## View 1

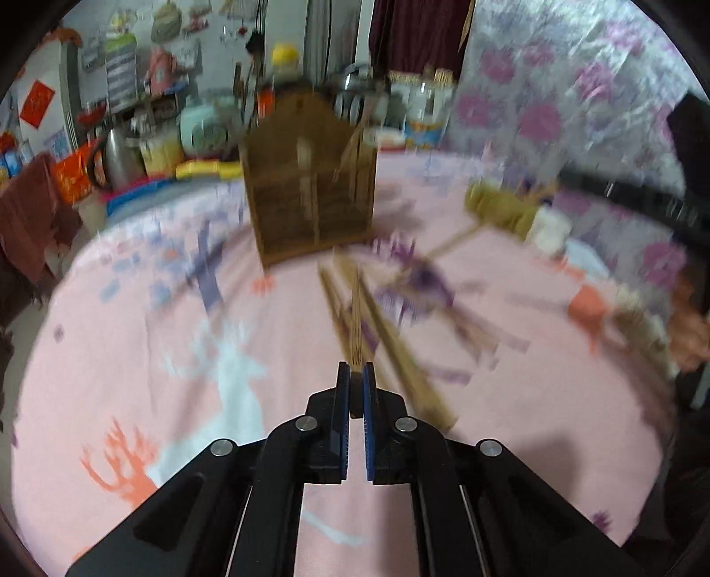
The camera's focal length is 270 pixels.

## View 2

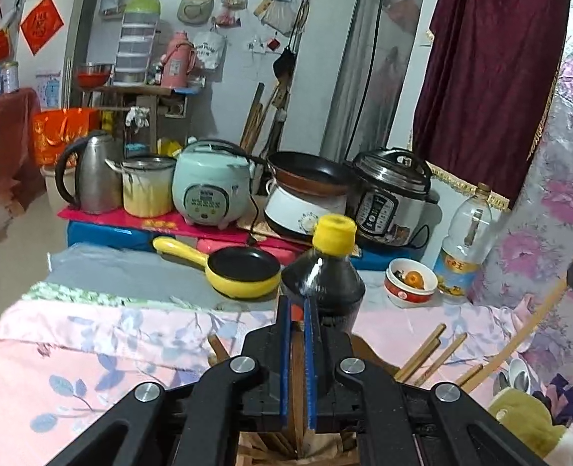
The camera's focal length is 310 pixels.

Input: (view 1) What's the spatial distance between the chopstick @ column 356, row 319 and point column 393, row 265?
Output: ~9.6 centimetres.
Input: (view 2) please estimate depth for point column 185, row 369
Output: ~37.0 centimetres.
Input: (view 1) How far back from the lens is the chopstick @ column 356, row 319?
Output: ~26.0 centimetres.
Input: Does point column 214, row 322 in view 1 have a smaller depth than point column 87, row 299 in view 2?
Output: Yes.
